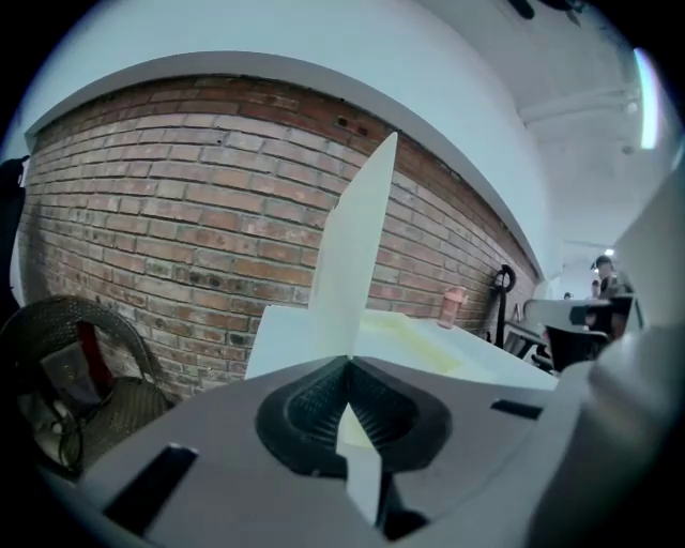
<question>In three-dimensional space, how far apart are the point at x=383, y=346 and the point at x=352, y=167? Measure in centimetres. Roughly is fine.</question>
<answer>~53 cm</answer>
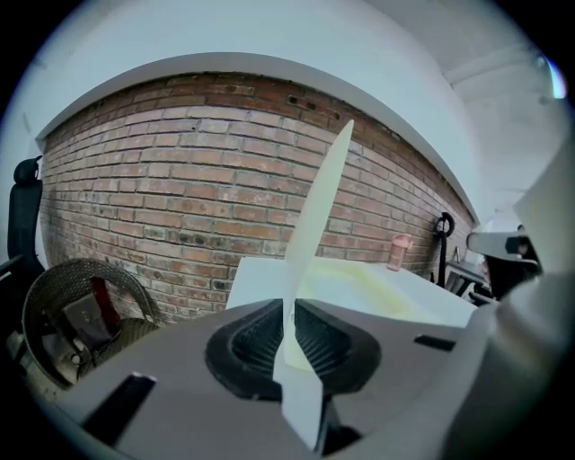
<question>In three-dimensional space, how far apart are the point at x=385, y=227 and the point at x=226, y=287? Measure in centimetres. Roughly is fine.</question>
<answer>~79 cm</answer>
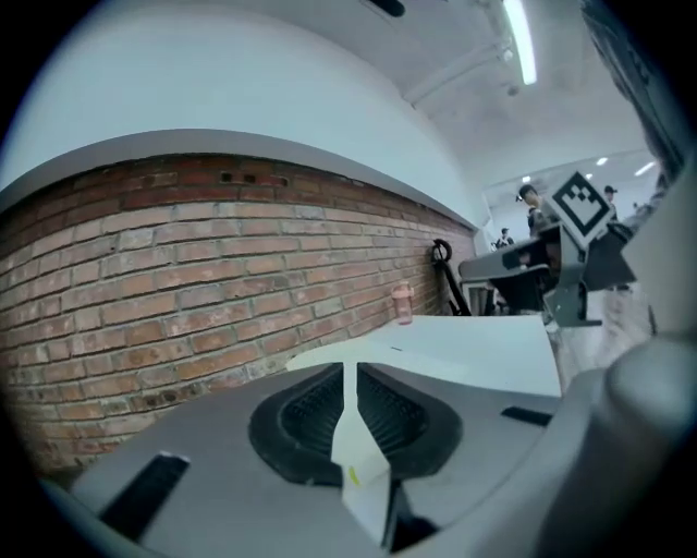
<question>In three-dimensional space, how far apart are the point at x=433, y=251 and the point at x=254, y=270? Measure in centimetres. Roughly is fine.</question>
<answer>~113 cm</answer>
